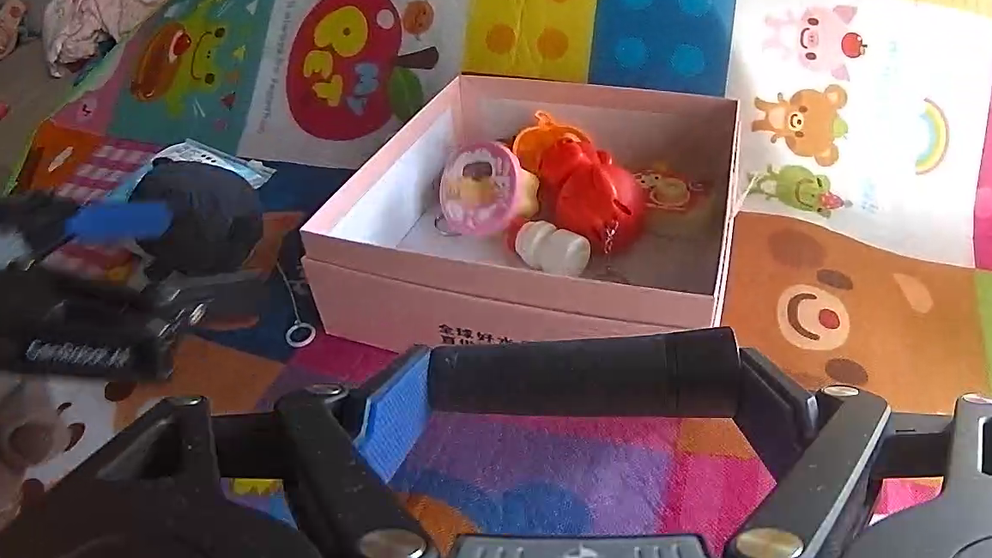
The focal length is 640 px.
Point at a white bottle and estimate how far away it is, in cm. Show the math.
Position in the image: (551, 245)
Opposite edges: (517, 235), (586, 265)
Span in pixels = √((586 − 517)² + (265 − 235)²) = 75 px
Actual span ≈ 4.1 cm
Distance = focal length × actual span ÷ span in pixels = 640 × 4.1 ÷ 75 = 35.0 cm
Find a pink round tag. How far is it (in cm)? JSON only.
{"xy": [480, 188], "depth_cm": 36.7}
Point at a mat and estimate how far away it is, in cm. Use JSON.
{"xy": [873, 297], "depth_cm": 35.2}
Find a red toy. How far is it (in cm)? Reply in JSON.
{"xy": [594, 184], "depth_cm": 35.6}
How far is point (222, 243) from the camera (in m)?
0.341
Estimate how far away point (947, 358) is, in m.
0.331
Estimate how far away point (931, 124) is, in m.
0.409
